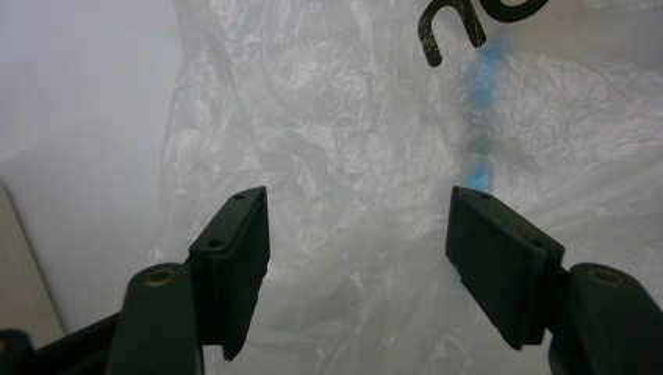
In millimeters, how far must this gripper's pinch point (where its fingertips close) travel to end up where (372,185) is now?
43

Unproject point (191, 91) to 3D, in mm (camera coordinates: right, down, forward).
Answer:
(-78, -54, 188)

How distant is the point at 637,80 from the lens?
6.47 inches

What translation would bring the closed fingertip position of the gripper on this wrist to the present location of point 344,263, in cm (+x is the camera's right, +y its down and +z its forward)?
(-0.4, 2.4, 2.8)

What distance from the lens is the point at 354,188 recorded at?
0.508 feet

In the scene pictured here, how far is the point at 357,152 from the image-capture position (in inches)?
6.39

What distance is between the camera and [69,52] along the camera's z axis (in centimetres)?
21.1

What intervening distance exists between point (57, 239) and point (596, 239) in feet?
0.779

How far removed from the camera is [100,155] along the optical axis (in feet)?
0.579

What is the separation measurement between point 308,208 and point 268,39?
0.360ft

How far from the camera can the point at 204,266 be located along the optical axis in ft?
0.224

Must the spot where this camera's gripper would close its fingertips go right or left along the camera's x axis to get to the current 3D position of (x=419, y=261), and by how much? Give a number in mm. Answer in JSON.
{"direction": "right", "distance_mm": 27}

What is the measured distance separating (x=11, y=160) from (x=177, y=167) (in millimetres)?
95

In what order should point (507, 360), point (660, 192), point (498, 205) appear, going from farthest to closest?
point (660, 192)
point (507, 360)
point (498, 205)

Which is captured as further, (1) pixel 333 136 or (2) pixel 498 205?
(1) pixel 333 136

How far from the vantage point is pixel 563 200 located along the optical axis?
0.144 metres

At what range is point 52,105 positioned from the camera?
19.4cm

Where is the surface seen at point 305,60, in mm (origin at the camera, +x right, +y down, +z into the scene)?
(-14, -71, 189)

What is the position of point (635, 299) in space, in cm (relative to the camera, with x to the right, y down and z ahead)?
(5.3, 2.0, 5.9)

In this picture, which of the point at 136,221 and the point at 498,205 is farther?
the point at 136,221

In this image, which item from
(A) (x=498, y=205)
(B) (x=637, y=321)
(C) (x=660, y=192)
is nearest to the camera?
(B) (x=637, y=321)

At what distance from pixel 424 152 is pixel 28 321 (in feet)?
0.595

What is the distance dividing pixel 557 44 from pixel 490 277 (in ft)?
0.522

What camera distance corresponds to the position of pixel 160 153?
17.3 cm

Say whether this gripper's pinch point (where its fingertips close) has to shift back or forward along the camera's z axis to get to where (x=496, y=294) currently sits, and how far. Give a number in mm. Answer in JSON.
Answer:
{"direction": "back", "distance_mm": 34}

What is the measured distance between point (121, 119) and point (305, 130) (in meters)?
0.104

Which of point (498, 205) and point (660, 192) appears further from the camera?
point (660, 192)
